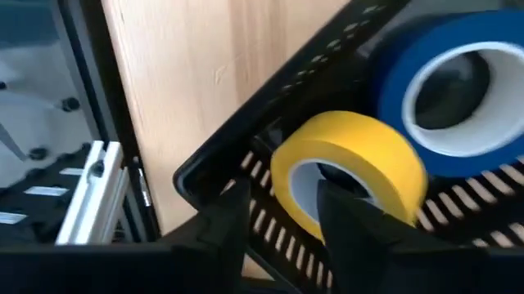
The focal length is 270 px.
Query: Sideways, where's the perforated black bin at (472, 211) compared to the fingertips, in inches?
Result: Right 3.5 in.
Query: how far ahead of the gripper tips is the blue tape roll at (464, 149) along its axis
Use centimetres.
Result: ~1.2 cm.
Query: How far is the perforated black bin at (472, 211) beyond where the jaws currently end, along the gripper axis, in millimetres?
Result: ~11 mm.
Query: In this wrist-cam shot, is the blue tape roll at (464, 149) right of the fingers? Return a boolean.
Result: True
